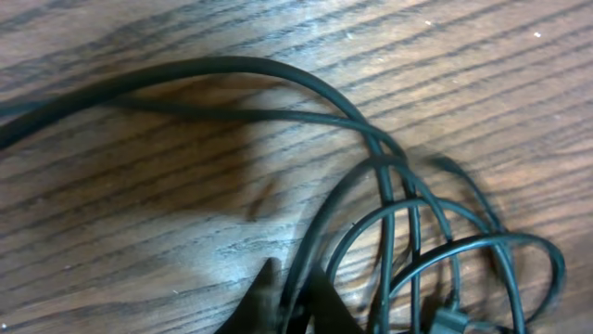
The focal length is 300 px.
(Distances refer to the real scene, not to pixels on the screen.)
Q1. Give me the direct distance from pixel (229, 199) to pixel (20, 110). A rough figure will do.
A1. ~66 millimetres

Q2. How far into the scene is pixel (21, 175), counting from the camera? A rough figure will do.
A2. ~91 millimetres

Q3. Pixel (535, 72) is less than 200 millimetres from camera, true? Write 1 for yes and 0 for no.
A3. 1

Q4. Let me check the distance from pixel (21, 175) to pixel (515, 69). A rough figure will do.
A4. ~181 millimetres

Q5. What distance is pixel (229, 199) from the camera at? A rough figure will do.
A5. ~108 millimetres

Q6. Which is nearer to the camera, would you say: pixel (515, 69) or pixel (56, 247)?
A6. Pixel (56, 247)

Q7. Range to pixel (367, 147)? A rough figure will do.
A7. ~115 millimetres

